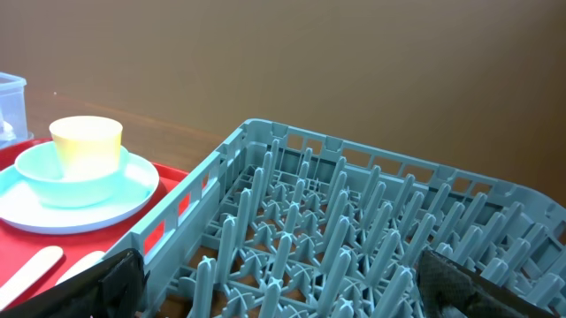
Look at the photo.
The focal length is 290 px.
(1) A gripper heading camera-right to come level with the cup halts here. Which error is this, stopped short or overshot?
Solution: overshot
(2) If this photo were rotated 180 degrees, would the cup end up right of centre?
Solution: yes
